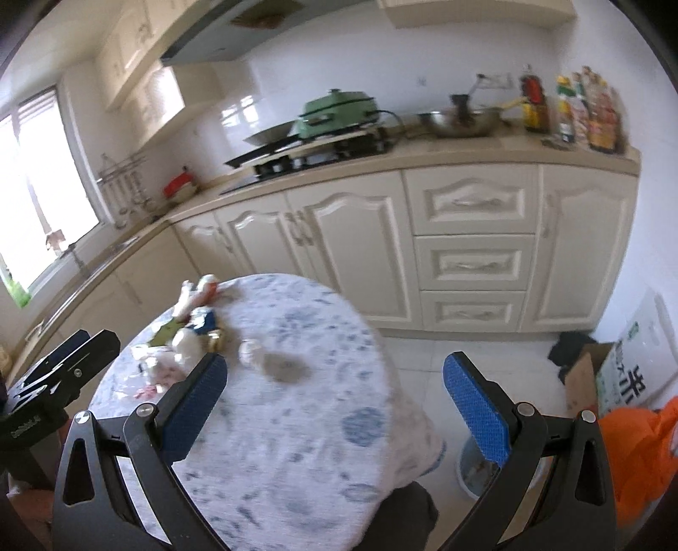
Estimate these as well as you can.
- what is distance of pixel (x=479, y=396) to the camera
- ~7.4 centimeters
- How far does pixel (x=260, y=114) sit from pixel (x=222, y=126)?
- ~30.5 centimeters
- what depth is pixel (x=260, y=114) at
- ~120.4 centimeters
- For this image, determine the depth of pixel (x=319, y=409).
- ~23.5 centimeters
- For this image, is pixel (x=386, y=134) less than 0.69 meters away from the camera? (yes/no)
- No
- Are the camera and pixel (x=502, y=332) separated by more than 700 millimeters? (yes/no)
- Yes
